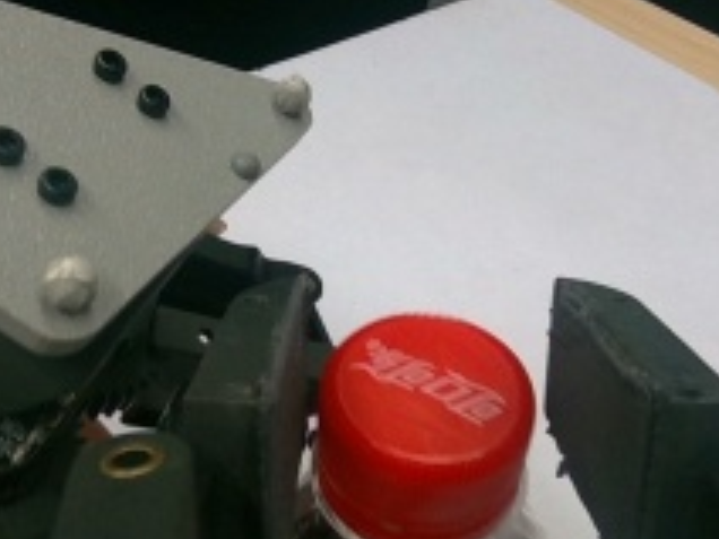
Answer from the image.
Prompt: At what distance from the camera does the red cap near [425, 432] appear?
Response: approximately 8.4 cm

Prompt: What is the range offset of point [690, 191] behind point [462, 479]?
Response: approximately 34.0 cm

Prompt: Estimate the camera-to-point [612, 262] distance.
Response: approximately 38.5 cm

